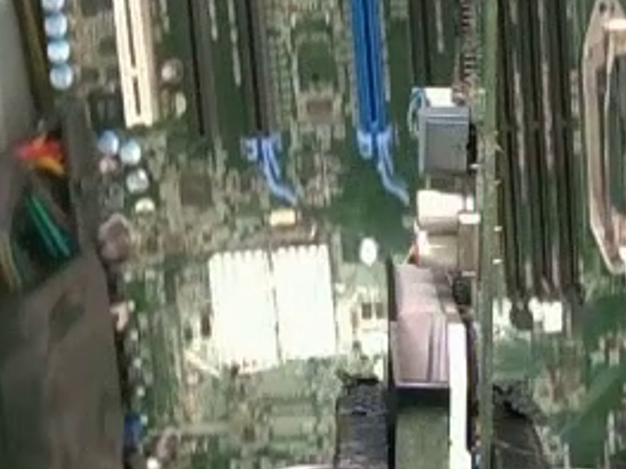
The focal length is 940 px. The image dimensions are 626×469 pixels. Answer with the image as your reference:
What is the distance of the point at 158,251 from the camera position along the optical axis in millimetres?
356

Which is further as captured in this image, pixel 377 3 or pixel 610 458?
pixel 610 458

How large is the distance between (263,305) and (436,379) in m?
0.22

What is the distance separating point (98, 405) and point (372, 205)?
116mm

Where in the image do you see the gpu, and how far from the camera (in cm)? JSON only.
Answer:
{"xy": [434, 446], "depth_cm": 13.4}

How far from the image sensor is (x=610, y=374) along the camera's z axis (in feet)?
1.18

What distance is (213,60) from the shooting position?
1.106ft

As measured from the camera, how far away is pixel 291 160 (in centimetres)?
34.5

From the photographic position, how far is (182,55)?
337mm

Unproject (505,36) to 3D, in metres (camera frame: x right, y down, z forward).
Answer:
(0.070, -0.071, 0.329)

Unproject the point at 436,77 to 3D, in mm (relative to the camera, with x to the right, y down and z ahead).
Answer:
(45, -57, 333)

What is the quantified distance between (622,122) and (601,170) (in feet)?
0.06

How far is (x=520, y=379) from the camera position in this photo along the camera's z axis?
0.36m

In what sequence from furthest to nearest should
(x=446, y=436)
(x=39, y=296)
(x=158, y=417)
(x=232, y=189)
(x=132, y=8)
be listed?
(x=158, y=417) > (x=232, y=189) > (x=132, y=8) > (x=39, y=296) > (x=446, y=436)

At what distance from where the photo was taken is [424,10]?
0.33 metres

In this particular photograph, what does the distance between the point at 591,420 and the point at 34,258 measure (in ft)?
0.70

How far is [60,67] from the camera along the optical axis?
33.4cm

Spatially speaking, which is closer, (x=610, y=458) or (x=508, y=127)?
(x=508, y=127)
